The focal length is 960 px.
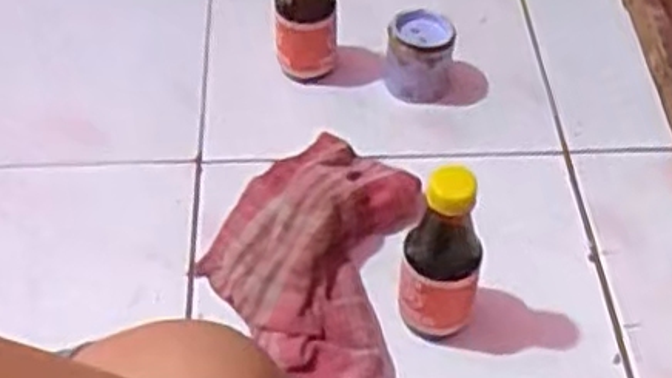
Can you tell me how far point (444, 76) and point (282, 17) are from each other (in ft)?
0.495

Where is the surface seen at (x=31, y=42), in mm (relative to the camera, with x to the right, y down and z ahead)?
(-358, -172, 1127)

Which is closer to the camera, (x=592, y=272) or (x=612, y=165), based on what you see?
(x=592, y=272)

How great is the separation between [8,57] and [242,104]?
0.324 metres

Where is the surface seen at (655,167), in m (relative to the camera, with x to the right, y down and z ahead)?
(0.266, -0.018, 0.797)

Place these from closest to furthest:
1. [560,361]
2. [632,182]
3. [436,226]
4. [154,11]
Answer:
[436,226] < [560,361] < [632,182] < [154,11]

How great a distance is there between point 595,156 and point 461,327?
0.719 ft

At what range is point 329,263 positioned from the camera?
702mm

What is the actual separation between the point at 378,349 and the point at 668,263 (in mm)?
245

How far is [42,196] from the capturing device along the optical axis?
2.548 feet

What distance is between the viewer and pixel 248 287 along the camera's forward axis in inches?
27.27

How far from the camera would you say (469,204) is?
1.955 feet

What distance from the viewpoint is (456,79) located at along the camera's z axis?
2.773 ft

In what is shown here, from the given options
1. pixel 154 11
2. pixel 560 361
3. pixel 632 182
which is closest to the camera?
pixel 560 361

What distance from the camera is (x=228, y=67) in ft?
3.291

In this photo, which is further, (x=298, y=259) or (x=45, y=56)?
(x=45, y=56)

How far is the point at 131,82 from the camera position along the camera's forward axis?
1140mm

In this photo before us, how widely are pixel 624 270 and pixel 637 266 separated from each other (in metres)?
0.011

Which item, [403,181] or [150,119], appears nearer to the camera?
[403,181]

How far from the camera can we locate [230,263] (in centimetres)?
71.6

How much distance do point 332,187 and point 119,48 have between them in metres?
0.508

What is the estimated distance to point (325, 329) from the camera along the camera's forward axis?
660 mm

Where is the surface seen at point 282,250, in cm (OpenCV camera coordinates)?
(-3.8, 4.4, 69.6)
